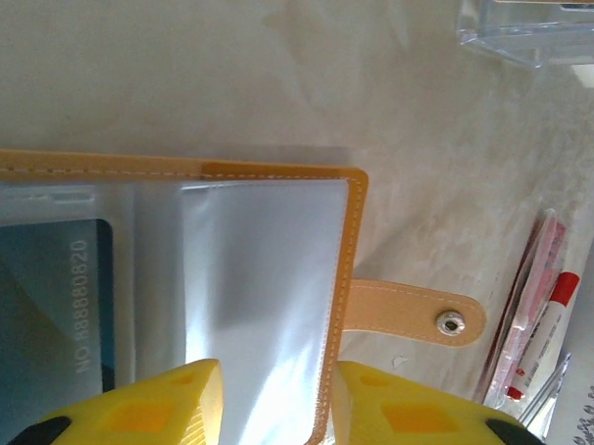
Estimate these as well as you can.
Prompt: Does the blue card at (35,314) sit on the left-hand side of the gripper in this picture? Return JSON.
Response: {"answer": true}

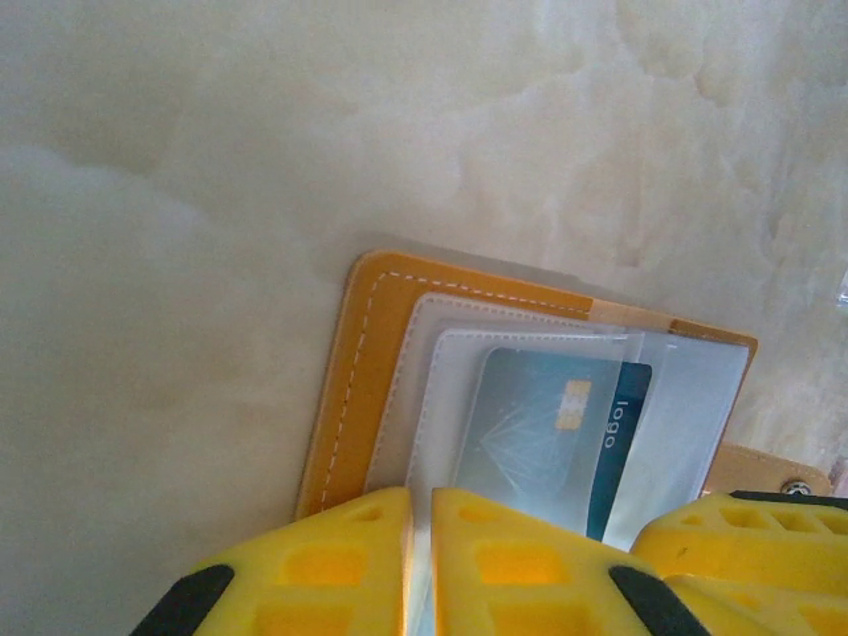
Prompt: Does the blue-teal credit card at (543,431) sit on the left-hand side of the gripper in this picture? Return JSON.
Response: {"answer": false}

